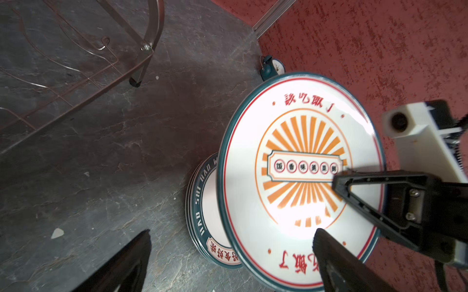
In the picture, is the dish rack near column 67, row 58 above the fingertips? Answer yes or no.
Yes.

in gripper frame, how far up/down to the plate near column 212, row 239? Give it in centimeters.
It's 14 cm down in the gripper's frame.

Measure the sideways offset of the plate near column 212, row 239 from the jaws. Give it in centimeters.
Looks like 3 cm left.

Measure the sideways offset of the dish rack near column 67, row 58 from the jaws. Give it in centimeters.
Looks like 21 cm left.

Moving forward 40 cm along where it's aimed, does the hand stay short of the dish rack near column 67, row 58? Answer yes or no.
no

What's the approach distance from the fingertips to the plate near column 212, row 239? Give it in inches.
About 4 in along the axis.

